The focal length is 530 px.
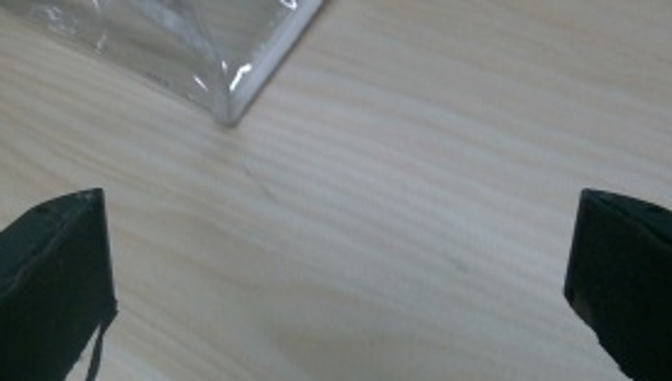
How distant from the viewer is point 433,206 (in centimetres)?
22.3

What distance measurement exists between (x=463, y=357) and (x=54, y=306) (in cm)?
15.7

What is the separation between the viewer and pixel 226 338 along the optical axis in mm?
198

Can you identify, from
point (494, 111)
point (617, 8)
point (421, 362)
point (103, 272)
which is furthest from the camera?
point (617, 8)

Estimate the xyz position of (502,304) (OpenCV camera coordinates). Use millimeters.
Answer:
(61, 42, 204)

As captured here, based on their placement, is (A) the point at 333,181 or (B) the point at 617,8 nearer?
(A) the point at 333,181

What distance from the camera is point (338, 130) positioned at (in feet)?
0.792

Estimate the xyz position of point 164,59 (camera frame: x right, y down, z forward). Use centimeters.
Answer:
(-8.8, -6.7, 26.4)

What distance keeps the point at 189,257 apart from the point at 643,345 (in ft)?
0.551

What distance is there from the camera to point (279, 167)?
0.765ft

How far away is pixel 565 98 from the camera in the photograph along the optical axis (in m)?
0.248

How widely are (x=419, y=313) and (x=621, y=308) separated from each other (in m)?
0.121

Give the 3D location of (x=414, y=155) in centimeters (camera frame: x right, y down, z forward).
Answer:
(3.3, -1.6, 23.5)

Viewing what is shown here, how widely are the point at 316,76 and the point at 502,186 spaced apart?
99mm

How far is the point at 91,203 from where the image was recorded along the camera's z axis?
81mm

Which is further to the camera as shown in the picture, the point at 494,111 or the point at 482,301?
the point at 494,111

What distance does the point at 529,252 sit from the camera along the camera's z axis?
0.214m

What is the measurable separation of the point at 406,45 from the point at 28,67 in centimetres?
19.6

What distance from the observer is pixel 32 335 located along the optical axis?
65 mm

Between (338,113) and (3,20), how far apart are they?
199 millimetres

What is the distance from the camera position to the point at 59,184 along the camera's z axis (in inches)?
9.08

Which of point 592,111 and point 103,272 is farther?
point 592,111

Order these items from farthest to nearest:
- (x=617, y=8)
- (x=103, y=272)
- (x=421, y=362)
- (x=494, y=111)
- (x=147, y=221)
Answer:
(x=617, y=8)
(x=494, y=111)
(x=147, y=221)
(x=421, y=362)
(x=103, y=272)
